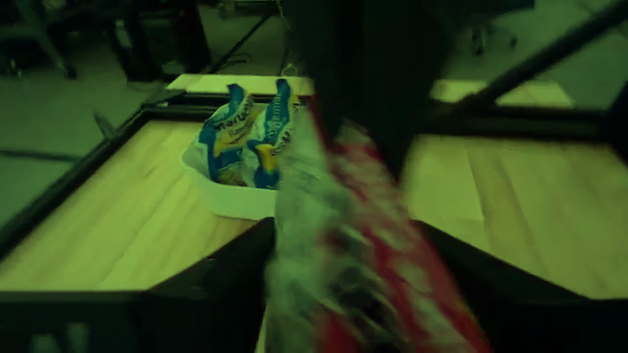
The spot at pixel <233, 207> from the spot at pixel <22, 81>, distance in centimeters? 380.3
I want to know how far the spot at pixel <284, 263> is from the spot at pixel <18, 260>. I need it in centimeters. 42.0
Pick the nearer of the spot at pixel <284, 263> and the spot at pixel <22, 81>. spot at pixel <284, 263>
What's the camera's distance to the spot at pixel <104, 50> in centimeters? 352.3
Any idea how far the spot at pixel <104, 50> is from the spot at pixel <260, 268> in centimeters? 442.1
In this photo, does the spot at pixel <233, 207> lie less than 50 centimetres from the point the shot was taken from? Yes
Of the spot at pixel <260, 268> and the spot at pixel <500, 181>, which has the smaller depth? spot at pixel <260, 268>
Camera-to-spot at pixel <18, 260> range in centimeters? 34.7
